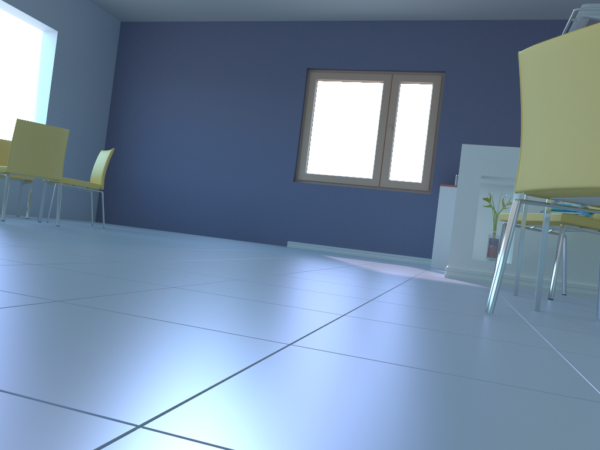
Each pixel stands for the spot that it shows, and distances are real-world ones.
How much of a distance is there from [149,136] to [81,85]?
0.92 metres

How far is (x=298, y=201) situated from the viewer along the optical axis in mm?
5689

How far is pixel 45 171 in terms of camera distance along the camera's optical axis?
369 centimetres

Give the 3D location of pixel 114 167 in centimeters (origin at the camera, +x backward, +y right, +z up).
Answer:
(-639, -226, 71)

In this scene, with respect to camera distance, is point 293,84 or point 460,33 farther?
point 293,84

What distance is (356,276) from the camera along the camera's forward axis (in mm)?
2224

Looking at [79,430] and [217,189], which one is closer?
[79,430]

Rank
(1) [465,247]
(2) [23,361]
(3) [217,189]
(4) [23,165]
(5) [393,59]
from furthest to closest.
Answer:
(3) [217,189]
(5) [393,59]
(4) [23,165]
(1) [465,247]
(2) [23,361]

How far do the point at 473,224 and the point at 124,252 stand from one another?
1.99 meters

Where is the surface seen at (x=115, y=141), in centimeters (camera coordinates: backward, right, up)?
(-641, -225, 102)

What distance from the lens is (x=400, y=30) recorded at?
5470 mm

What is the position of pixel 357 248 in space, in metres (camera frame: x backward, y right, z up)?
(-5.48, 0.61, -0.24)

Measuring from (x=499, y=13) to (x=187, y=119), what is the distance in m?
3.51

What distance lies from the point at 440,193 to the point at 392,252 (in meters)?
0.94

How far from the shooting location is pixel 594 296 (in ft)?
9.36

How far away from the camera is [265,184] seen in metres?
5.81

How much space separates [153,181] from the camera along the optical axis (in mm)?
6226

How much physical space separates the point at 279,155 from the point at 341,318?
4.88 metres

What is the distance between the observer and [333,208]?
5.58 metres

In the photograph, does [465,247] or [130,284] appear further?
[465,247]

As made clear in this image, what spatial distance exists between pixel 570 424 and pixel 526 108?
1056 mm

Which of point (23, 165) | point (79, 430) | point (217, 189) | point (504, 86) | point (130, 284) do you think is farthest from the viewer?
point (217, 189)

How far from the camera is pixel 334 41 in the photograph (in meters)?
5.67
